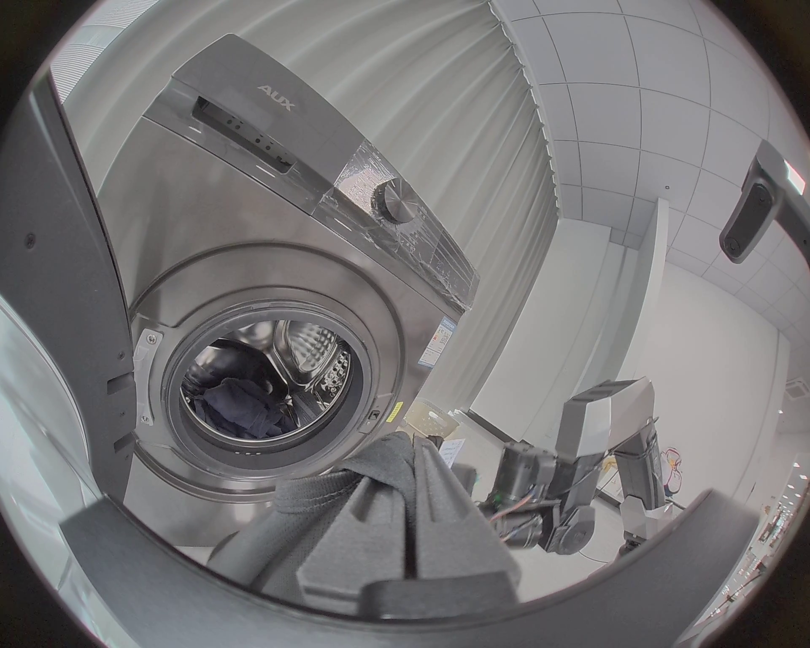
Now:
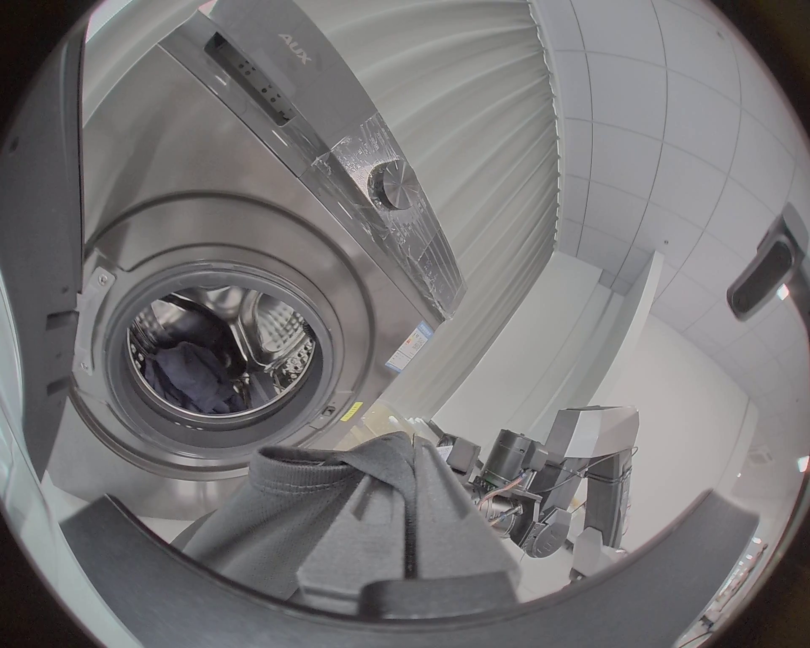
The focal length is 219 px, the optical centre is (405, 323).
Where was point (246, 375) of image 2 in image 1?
[288, 397]
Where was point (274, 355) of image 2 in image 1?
[311, 373]
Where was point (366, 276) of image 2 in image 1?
[387, 288]
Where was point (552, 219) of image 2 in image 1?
[550, 187]
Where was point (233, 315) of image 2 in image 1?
[267, 344]
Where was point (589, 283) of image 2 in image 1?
[601, 243]
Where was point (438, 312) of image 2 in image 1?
[457, 306]
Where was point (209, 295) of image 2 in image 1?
[241, 331]
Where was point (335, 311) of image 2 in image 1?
[365, 324]
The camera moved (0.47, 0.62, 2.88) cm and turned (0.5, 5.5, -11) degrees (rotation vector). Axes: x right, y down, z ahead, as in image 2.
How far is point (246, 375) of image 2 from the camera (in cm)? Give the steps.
Match in image 1: (288, 397)
Lens distortion: too large to triangulate
Estimated depth ≈ 52.8 cm
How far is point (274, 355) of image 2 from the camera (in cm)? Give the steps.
Match in image 1: (311, 373)
Lens distortion: too large to triangulate
Estimated depth ≈ 57.5 cm
